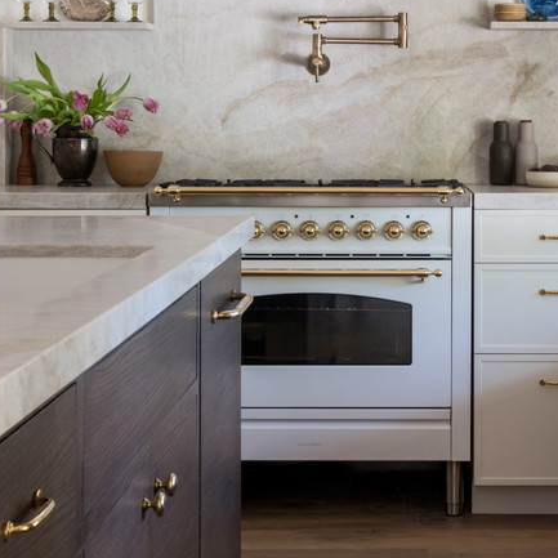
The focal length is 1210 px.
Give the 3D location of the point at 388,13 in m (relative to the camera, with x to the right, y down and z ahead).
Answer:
(0.37, -0.91, 4.12)

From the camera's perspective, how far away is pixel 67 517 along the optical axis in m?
1.20

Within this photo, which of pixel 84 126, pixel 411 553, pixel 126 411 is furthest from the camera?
pixel 84 126

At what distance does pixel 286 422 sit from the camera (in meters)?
3.66

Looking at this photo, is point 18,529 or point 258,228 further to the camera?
point 258,228

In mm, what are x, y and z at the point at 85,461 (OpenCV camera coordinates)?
(-193, 185, 1263)

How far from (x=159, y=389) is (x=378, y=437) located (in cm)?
203

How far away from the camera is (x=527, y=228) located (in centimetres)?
353

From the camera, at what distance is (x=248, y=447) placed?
3662 millimetres

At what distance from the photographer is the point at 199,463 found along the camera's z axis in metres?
2.01

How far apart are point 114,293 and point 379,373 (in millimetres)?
2299

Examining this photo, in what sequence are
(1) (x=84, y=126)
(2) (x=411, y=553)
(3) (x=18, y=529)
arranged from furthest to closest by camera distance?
(1) (x=84, y=126) → (2) (x=411, y=553) → (3) (x=18, y=529)

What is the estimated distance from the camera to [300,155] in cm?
421

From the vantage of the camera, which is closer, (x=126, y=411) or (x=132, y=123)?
(x=126, y=411)

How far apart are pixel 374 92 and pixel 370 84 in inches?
1.2

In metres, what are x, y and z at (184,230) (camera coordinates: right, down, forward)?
(-0.17, -0.09, 2.26)

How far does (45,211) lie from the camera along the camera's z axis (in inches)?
147

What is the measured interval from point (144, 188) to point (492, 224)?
3.68 feet

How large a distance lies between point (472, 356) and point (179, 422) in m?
1.90

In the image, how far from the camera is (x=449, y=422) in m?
3.59

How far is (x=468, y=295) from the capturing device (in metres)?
3.56

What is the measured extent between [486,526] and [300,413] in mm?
644

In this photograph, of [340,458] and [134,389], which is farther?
[340,458]
